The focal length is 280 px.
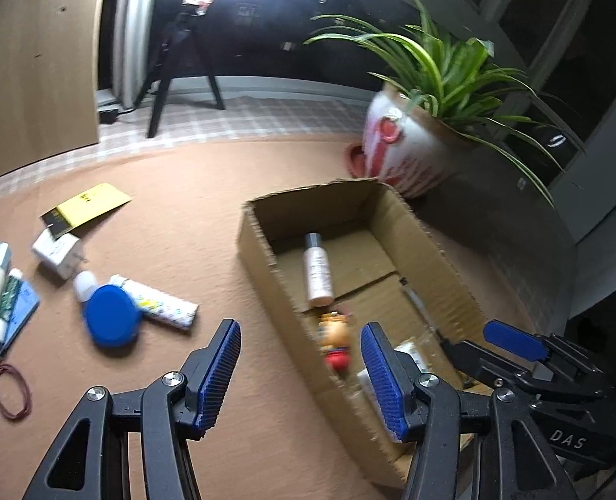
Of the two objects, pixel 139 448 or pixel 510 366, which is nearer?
pixel 510 366

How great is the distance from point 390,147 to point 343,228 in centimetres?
12.1

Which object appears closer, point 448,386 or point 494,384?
point 448,386

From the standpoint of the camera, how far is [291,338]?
20.1cm

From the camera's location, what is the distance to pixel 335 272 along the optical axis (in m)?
0.278

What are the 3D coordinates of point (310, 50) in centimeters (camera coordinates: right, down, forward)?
(0.9, -43.9, 49.2)

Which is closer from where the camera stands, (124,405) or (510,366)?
(124,405)

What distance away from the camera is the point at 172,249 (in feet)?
0.784

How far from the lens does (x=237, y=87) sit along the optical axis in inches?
18.16

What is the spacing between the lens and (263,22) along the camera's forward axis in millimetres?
394

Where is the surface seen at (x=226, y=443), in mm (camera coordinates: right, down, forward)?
(-59, 144, 162)

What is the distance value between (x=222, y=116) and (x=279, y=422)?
0.431 m

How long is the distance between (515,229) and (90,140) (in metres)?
0.874

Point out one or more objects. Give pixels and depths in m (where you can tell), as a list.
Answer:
- blue round lid [112, 316]: 0.168 m
- blue packet [18, 310]
- yellow card [87, 207]: 0.215 m
- brown mat [192, 198]: 0.281 m
- patterned tube [157, 301]: 0.197 m
- rubber band [11, 390]

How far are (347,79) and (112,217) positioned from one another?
2.036 ft

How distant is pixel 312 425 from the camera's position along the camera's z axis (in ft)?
0.622

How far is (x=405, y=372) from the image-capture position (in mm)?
81

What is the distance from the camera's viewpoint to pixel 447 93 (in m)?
0.257
